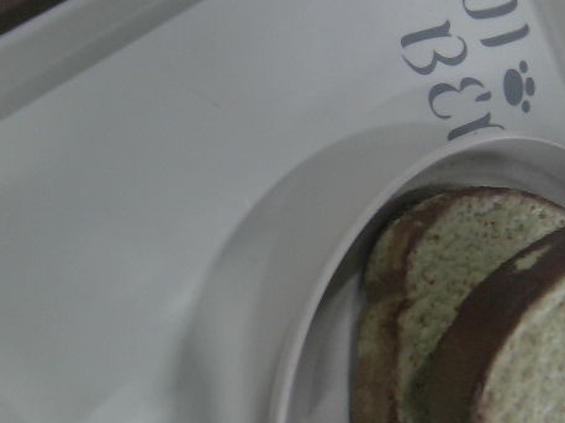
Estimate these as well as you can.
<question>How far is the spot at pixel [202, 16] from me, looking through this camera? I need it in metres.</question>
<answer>Roughly 0.17 metres</answer>
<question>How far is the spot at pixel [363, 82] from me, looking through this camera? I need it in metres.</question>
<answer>Roughly 0.20 metres</answer>
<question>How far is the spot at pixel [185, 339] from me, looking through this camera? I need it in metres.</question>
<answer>Roughly 0.17 metres</answer>
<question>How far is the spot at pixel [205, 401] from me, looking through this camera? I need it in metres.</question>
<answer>Roughly 0.17 metres</answer>
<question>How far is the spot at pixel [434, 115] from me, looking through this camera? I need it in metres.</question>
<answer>Roughly 0.22 metres</answer>
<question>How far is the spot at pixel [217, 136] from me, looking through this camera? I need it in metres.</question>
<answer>Roughly 0.17 metres</answer>
